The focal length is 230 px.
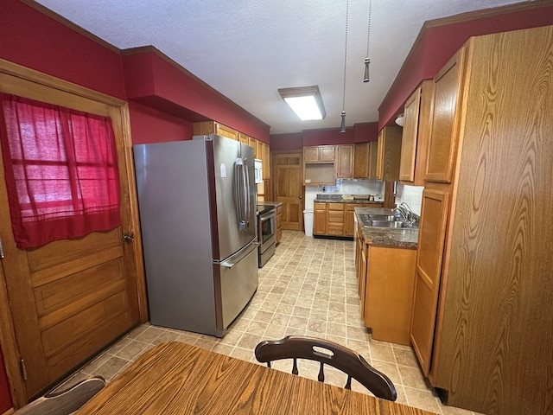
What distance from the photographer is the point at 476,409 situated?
4.64 feet

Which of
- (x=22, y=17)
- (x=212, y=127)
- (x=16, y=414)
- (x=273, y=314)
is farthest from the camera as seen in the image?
(x=212, y=127)

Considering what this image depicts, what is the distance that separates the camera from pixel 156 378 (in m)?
0.82

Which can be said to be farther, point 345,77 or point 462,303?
point 345,77

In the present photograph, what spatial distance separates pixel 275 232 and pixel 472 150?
11.2 feet

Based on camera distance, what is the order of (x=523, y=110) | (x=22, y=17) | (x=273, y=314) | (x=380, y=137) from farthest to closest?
(x=380, y=137), (x=273, y=314), (x=22, y=17), (x=523, y=110)

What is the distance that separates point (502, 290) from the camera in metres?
1.27

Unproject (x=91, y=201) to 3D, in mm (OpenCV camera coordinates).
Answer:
(-1454, -51, 1779)

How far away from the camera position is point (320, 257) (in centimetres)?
414

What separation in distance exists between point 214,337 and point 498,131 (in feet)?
8.36

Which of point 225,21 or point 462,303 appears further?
point 225,21

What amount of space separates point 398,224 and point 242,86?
2.55 metres

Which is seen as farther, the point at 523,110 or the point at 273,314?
the point at 273,314

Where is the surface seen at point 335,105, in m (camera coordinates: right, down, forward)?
(0.94, -1.61, 3.59)

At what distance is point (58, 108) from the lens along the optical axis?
1.56 metres

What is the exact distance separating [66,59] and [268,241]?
10.4ft

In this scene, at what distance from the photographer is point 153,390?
2.54 ft

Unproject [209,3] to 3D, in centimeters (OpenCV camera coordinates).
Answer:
(-43, -132, 147)

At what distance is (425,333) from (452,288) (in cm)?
46

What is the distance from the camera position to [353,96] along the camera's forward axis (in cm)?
317

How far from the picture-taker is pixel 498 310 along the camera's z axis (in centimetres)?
129

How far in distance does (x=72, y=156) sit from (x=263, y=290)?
2368mm

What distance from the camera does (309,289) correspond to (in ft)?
9.82
